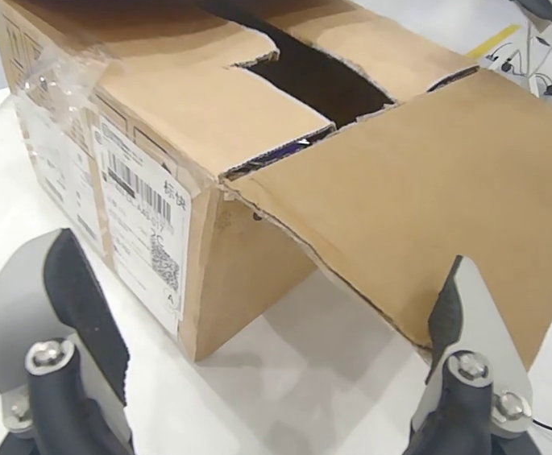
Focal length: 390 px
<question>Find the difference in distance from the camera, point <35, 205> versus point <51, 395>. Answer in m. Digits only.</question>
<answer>0.252</answer>
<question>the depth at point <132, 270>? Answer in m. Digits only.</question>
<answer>0.260</answer>
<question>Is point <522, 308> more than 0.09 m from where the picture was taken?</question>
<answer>Yes</answer>
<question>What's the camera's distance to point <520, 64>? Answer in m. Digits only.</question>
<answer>3.035</answer>
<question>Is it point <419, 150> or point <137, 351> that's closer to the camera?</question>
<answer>point <419, 150></answer>
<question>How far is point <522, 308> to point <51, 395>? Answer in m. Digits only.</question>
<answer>0.161</answer>
